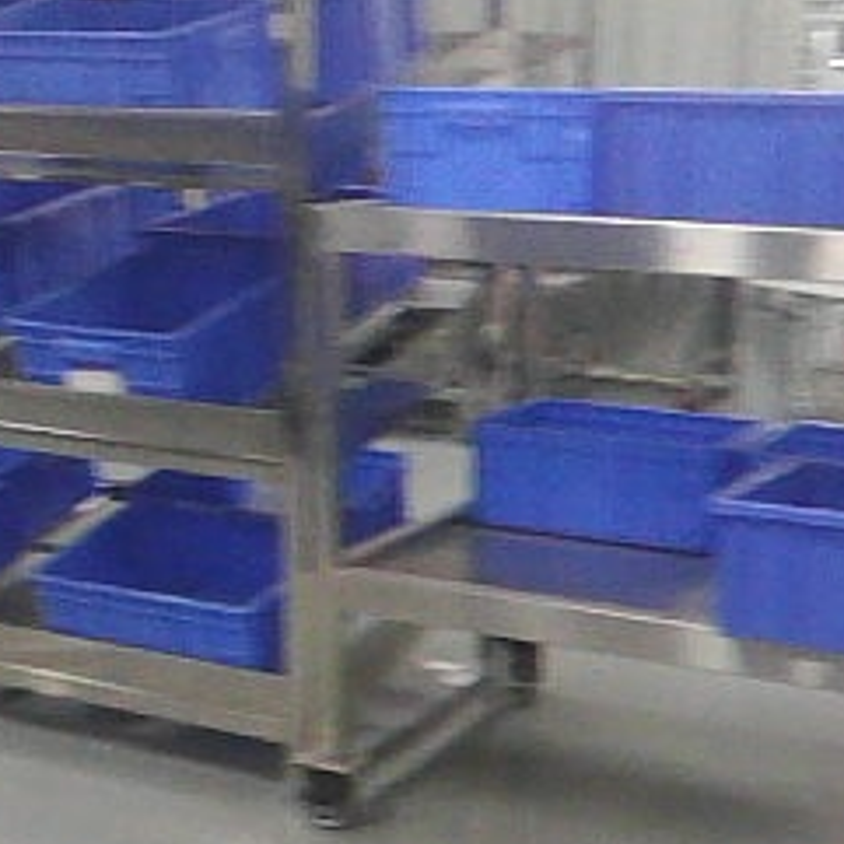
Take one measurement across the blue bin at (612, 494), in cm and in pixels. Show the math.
Actual size ≈ 21.1 cm
Edges: (607, 542), (622, 406)
Apparent size = sqrt((622 - 607)^2 + (542 - 406)^2) = 137 px
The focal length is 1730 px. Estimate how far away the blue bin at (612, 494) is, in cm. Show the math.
Distance from the camera = focal length * actual size / apparent size = 1730 * 21.1 / 137 = 266.4 cm
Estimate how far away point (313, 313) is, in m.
2.386
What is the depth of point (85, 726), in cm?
273.5
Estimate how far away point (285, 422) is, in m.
2.440
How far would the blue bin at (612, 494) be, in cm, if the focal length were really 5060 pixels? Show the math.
Distance from the camera = focal length * actual size / apparent size = 5060 * 21.1 / 137 = 779.3 cm
